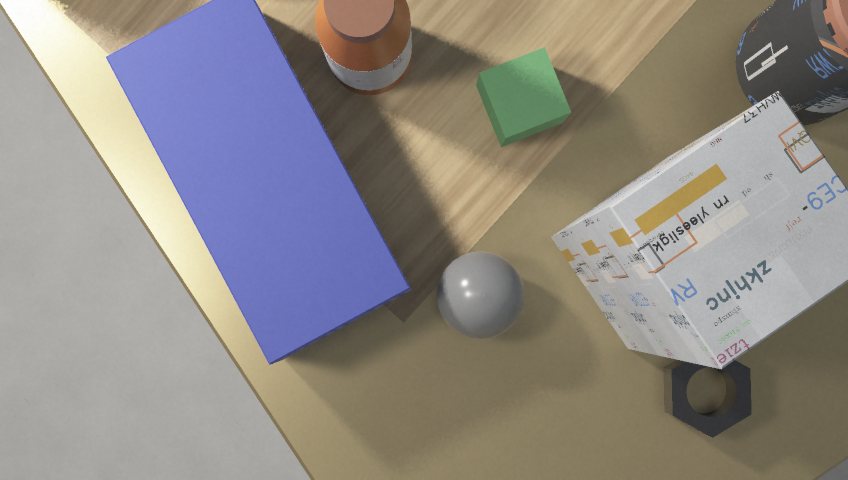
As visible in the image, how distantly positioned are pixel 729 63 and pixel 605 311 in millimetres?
143

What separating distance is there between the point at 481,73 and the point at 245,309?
159 mm

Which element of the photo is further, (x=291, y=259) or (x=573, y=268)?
(x=573, y=268)

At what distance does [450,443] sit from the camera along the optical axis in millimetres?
612

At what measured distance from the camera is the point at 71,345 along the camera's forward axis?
4.389ft

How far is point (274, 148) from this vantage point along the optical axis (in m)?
0.561

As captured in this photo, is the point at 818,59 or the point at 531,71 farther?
the point at 531,71

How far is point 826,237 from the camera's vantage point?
42.4 cm

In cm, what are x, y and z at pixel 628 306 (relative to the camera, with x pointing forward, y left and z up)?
(52.5, -8.8, -2.9)

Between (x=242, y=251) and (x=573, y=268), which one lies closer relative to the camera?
(x=242, y=251)

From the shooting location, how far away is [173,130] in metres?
0.561

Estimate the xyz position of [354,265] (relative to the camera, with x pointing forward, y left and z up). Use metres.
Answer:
(0.558, 0.032, -0.012)

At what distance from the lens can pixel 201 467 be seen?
1.331 metres

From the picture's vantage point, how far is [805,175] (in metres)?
0.425

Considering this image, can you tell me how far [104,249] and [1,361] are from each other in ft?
0.544

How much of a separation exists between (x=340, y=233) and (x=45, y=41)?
19.4cm

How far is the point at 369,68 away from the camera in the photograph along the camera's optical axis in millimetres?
552
